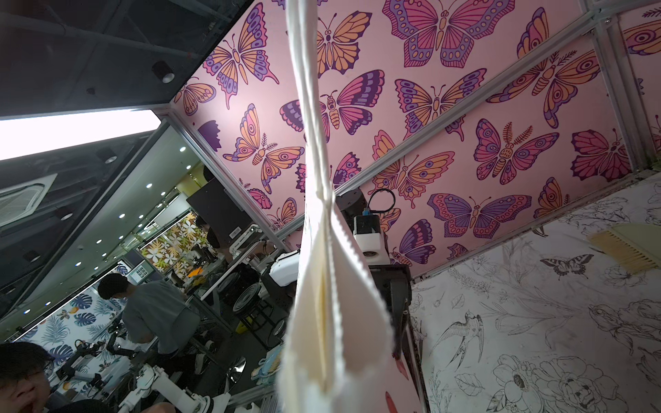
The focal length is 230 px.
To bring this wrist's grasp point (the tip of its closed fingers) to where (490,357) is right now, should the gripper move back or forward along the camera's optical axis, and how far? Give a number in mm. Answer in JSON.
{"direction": "forward", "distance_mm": 409}

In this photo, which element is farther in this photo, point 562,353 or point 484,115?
point 484,115

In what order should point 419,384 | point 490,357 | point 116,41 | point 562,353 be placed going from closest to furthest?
1. point 419,384
2. point 562,353
3. point 490,357
4. point 116,41

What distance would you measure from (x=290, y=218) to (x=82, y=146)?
0.557 m

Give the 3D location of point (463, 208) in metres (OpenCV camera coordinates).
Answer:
(0.447, 0.018, 0.749)

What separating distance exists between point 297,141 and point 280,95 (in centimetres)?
13.6

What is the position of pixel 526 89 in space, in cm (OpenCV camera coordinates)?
(52.7, -27.6, 60.4)

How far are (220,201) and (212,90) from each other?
0.393 m

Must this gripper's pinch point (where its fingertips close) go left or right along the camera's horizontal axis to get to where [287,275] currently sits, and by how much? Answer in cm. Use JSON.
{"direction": "left", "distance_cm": 8.7}

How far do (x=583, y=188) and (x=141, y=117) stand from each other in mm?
1258

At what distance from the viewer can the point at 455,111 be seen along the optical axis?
63.1 cm

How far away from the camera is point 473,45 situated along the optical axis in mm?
587

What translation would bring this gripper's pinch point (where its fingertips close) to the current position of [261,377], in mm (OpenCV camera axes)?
(-244, 575, 796)

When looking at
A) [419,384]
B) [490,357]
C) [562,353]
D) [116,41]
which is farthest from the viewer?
[116,41]

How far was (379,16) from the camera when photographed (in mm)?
594

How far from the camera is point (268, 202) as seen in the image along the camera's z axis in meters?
0.847

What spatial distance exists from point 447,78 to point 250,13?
56.1cm

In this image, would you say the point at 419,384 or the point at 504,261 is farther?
the point at 504,261

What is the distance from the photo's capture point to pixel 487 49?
1.919 ft

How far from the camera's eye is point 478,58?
595 mm

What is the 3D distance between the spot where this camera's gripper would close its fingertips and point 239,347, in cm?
3.3

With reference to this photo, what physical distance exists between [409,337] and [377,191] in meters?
0.697

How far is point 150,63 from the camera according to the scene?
2.478 meters

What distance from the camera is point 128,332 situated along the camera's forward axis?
2.066m

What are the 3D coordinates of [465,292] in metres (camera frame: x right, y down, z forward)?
(0.396, 0.235, 0.650)

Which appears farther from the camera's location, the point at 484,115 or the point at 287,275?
the point at 484,115

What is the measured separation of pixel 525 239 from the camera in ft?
2.149
